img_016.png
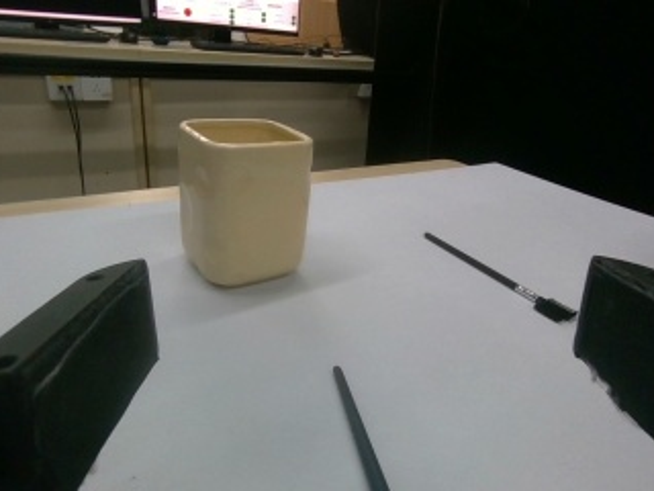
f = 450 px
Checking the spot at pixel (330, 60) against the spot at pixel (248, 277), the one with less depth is the spot at pixel (248, 277).
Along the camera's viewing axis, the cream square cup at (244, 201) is 11.8 in out.
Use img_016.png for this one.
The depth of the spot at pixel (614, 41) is 41.1 in.
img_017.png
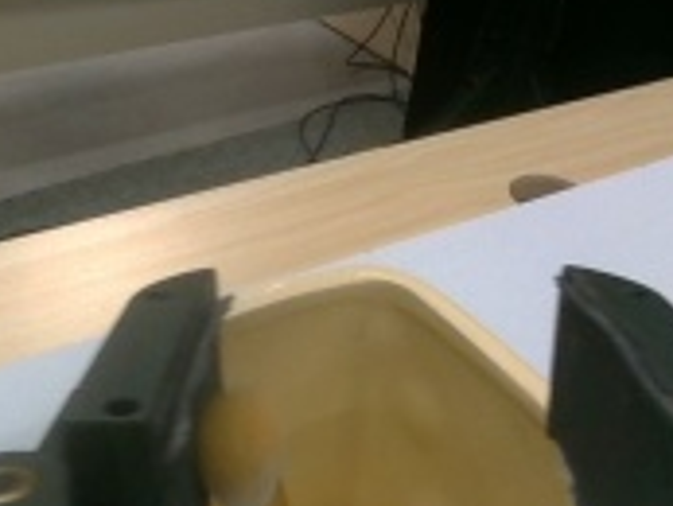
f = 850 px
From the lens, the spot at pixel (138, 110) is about 64.4 in away.
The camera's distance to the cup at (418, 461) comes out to 8.0 in.
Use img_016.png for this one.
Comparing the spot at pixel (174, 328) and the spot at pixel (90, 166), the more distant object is the spot at pixel (90, 166).
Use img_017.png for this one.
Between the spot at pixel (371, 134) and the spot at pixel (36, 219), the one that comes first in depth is the spot at pixel (36, 219).
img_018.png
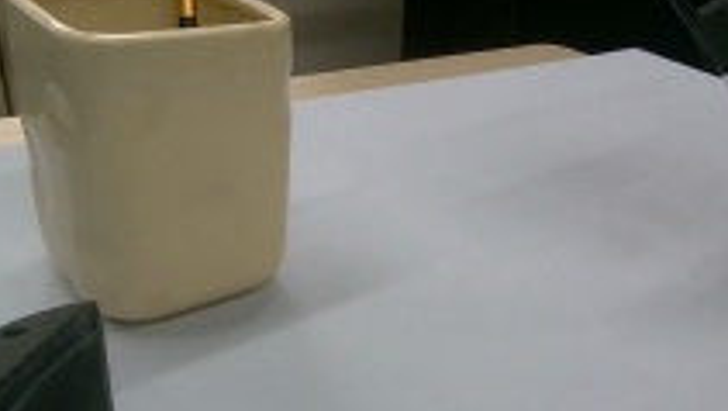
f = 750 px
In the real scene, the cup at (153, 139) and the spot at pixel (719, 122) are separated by 17.9 in, point to point.
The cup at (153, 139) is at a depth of 9.8 in.
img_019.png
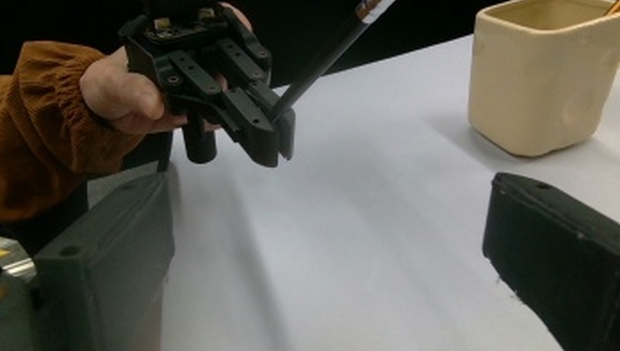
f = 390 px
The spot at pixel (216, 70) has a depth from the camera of 9.3 in.
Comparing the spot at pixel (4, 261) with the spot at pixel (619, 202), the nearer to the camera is the spot at pixel (619, 202).
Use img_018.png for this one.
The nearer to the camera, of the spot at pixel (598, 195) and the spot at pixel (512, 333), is the spot at pixel (512, 333).
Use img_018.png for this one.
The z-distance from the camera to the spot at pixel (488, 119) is 20.6 in.
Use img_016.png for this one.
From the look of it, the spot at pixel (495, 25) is 51.7 in from the camera.
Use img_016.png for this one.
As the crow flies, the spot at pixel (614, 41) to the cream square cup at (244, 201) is 44.7 in.
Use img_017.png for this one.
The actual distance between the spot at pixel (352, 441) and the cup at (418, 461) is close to 0.8 in.
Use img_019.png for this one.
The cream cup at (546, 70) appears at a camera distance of 10.9 in.
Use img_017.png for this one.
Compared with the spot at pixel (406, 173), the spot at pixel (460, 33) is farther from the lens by 37.5 in.
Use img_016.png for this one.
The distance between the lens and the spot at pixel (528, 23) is 48.2 in.
